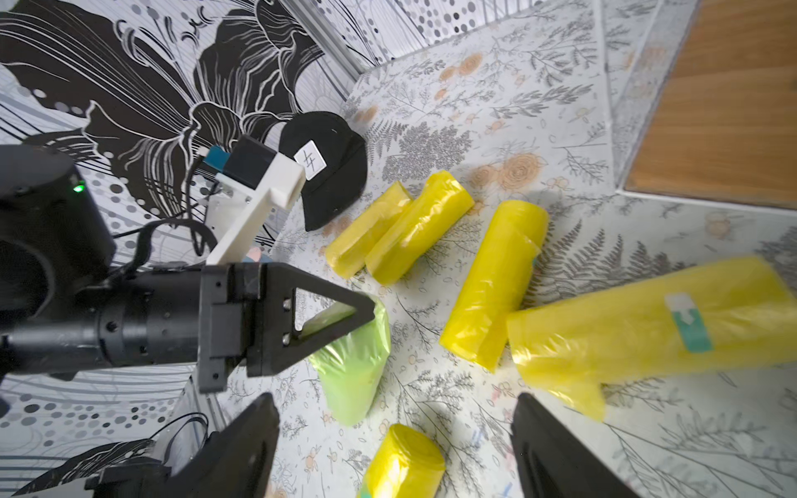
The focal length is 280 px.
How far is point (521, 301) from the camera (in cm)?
22.8
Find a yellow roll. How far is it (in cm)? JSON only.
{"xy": [494, 289], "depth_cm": 22.2}
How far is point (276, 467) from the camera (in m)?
0.355
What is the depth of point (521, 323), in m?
0.194
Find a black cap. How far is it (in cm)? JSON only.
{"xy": [333, 189], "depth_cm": 49.5}
